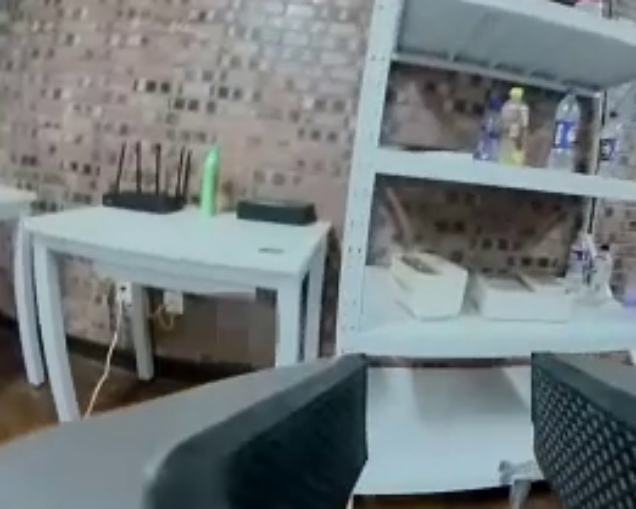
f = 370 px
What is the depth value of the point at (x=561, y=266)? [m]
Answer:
1.333 m.
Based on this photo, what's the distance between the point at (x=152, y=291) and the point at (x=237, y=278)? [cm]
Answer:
85.7 cm.
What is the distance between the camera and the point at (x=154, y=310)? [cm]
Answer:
162.3 cm.
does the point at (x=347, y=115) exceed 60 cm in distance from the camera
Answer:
Yes.
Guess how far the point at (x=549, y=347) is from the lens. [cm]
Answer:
80.2 cm.
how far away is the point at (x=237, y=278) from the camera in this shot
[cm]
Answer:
91.9 cm.
